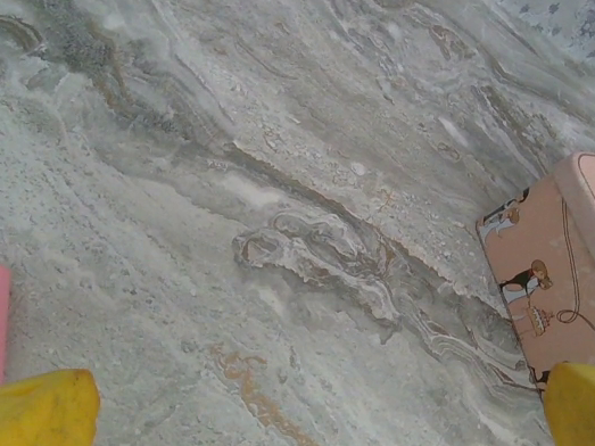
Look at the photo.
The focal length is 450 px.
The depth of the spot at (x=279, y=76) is 31.1cm.
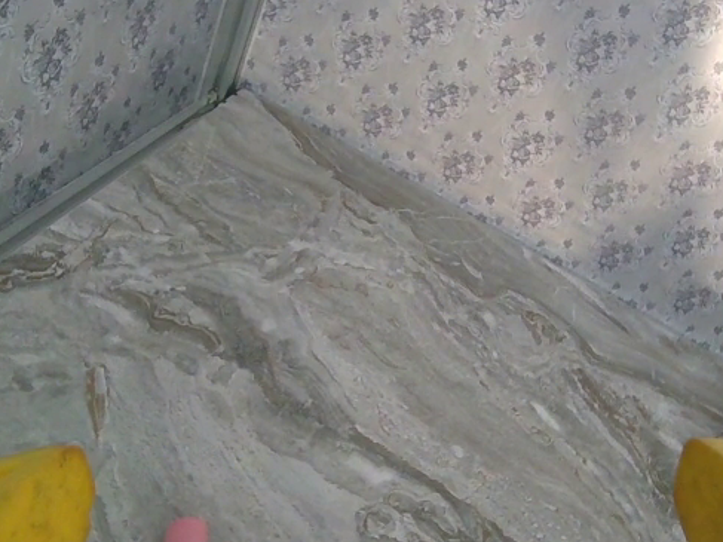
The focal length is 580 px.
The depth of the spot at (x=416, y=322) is 54.0cm.
